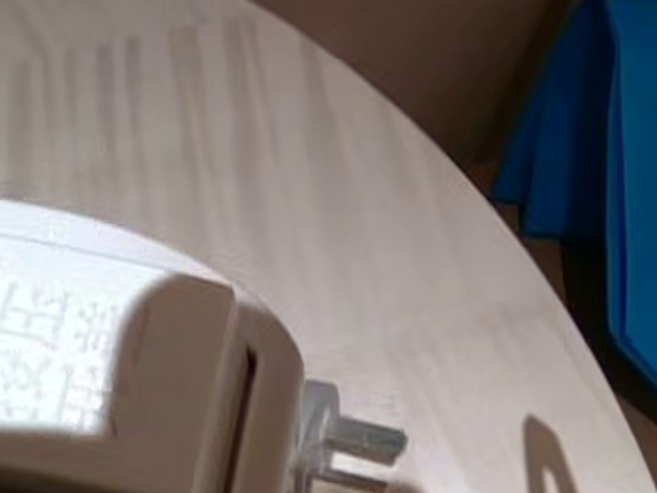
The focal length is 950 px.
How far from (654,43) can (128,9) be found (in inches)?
12.15

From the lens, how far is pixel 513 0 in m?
0.632

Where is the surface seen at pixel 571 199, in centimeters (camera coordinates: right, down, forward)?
(15.4, -2.9, 61.4)

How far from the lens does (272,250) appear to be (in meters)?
0.284

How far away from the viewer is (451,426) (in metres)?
0.254

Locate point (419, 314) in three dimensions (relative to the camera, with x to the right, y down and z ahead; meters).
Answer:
(0.026, 0.020, 0.273)

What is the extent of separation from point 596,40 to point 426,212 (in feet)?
0.975

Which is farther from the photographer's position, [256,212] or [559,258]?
[559,258]

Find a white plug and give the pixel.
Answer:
[318, 433]

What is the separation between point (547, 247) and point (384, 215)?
0.390 metres

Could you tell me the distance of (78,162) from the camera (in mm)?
301

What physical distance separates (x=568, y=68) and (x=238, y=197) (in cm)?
33.8

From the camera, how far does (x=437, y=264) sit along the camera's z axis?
0.927 feet

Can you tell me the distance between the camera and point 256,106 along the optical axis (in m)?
0.316

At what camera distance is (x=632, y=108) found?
1.675 feet

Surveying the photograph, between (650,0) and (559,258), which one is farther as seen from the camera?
(559,258)

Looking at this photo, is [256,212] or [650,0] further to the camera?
[650,0]

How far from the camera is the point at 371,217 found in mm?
292
